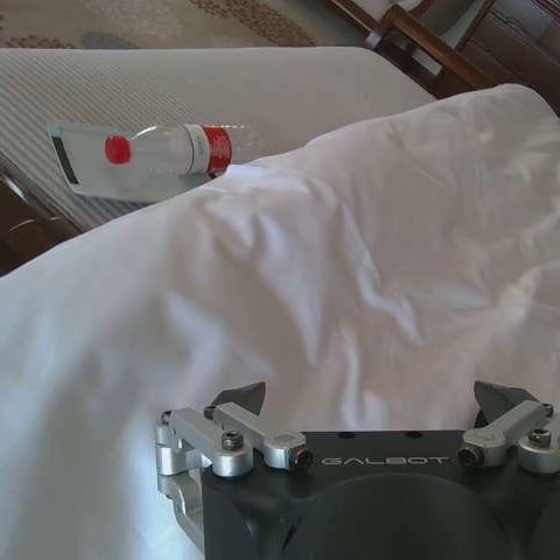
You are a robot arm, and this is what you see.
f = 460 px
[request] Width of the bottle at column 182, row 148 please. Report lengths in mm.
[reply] 61
